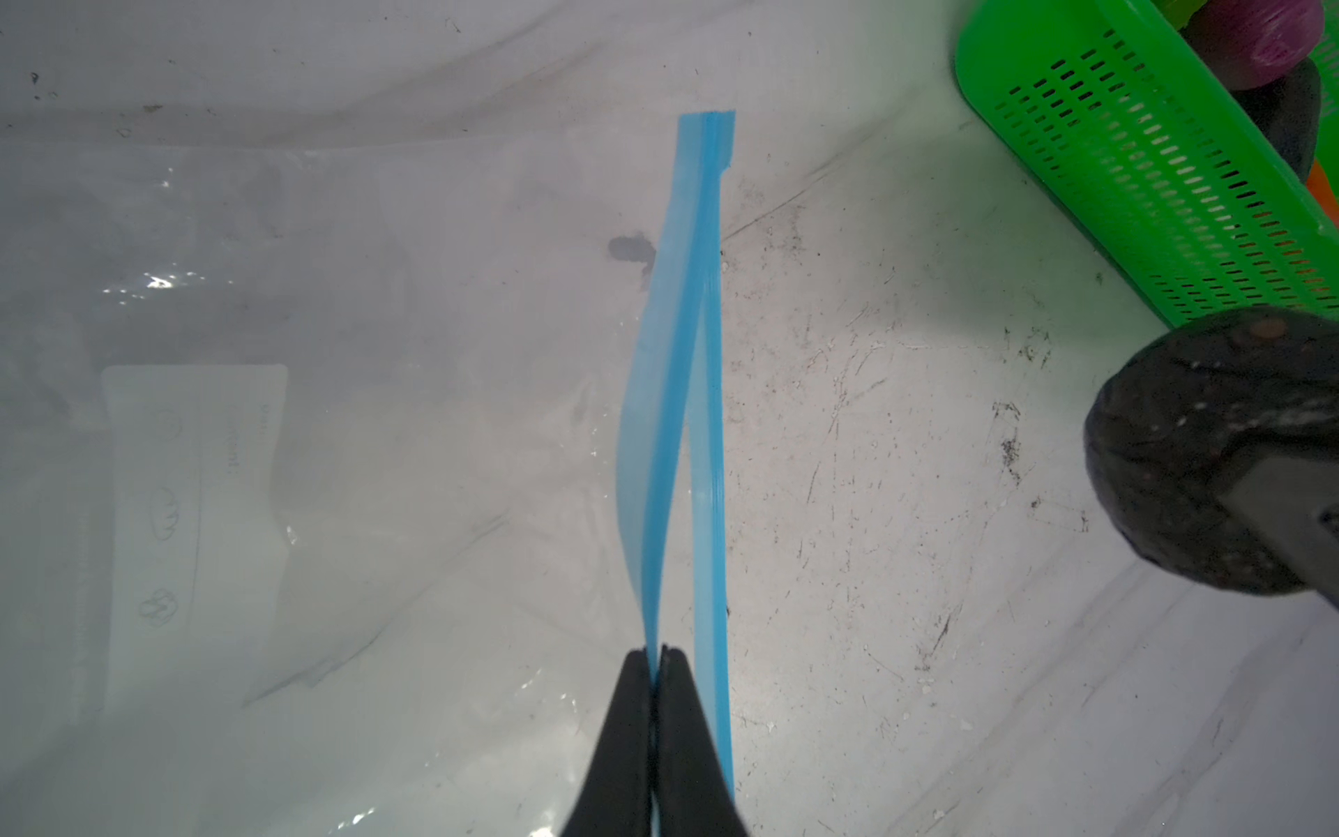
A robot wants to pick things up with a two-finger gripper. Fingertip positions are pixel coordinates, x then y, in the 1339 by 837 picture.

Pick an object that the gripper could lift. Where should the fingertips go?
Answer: [[628, 442], [701, 451]]

